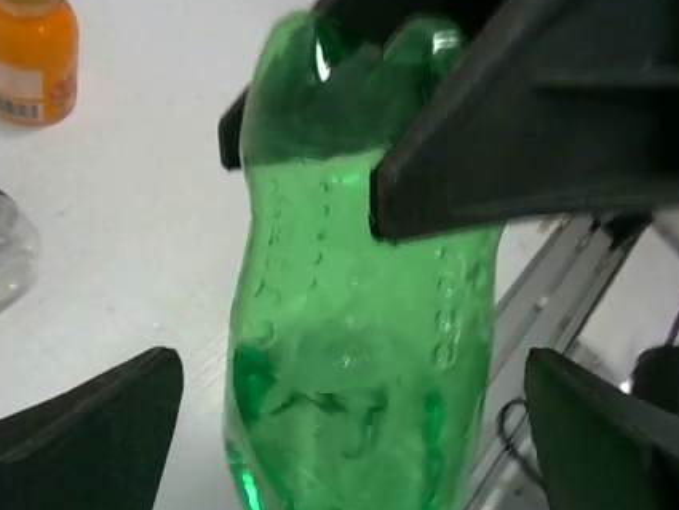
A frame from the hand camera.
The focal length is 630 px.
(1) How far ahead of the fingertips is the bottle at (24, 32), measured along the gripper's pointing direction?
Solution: 27.1 centimeters
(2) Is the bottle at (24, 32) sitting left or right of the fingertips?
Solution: left
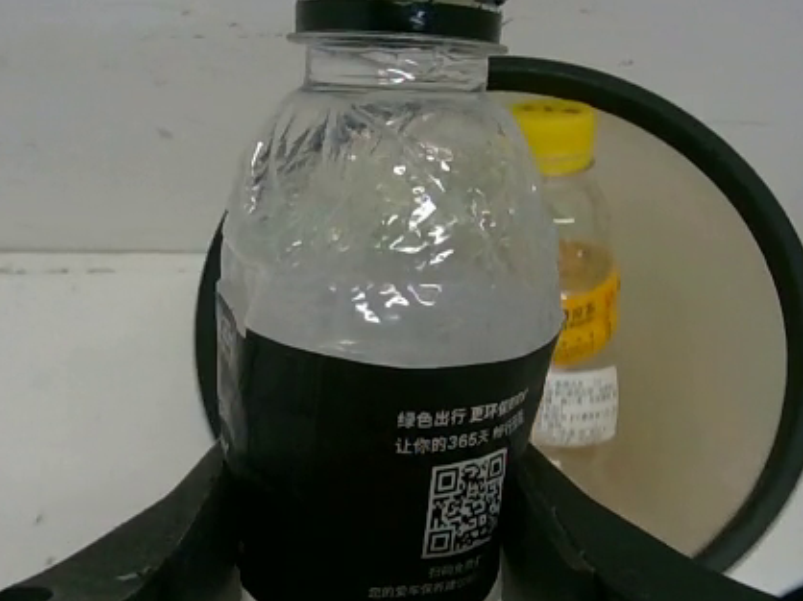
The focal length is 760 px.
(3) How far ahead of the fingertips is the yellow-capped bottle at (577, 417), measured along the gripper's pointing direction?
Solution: 8.9 centimeters
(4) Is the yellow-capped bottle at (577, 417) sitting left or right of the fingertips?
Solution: right
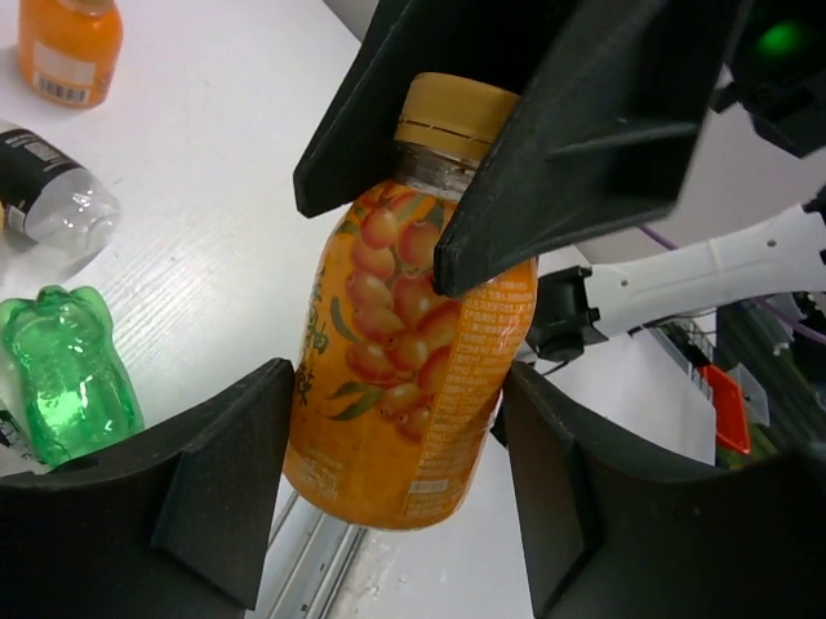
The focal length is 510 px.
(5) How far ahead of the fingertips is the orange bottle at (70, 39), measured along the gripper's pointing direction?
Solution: 29.5 centimeters
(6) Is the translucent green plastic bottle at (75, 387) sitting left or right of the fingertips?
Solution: left
